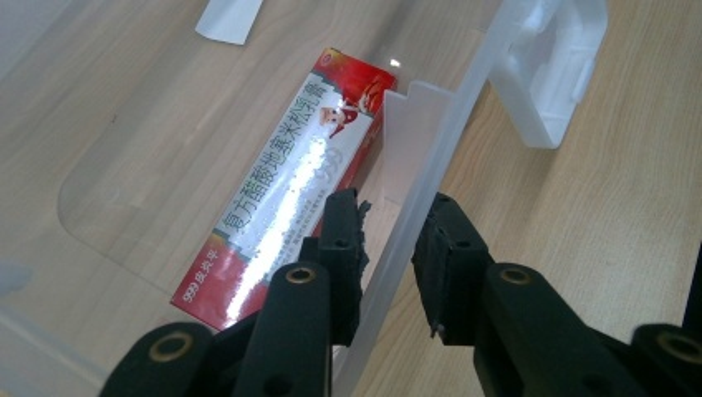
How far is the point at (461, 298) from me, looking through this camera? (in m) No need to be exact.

0.08 m

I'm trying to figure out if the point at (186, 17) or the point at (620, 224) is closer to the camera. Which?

The point at (620, 224)

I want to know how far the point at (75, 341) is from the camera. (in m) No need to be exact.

0.17 m

